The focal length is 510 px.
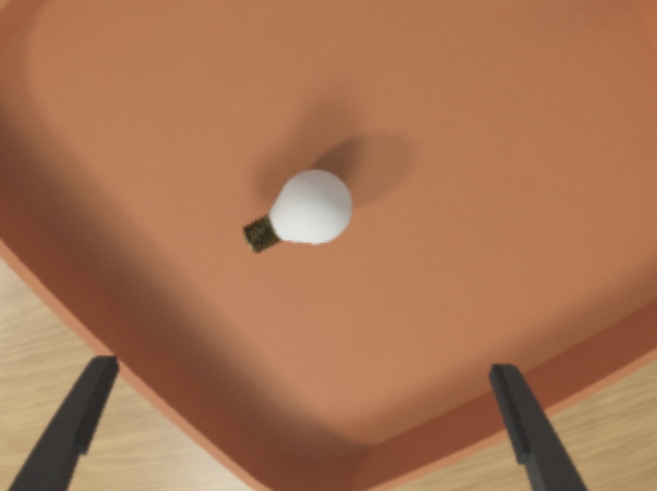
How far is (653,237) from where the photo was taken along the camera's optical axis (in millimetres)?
235

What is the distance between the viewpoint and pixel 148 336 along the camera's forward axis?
25.7 cm

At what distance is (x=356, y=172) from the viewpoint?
22.3cm

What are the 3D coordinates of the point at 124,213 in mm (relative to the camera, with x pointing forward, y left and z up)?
(229, 96, 17)

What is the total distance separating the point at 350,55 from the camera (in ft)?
0.658

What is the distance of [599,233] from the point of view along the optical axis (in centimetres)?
23.5

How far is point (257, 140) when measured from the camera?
21.6 cm

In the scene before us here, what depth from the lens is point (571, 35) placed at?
0.637 feet

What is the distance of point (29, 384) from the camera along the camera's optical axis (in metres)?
0.280

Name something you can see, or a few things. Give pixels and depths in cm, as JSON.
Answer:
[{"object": "bulb", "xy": [304, 213], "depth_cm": 19.9}, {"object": "tray", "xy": [383, 57], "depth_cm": 20.1}]

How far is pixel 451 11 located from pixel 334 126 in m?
0.070

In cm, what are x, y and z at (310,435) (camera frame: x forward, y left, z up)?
(29.3, 1.0, -11.4)

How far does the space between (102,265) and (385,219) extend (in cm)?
14.1
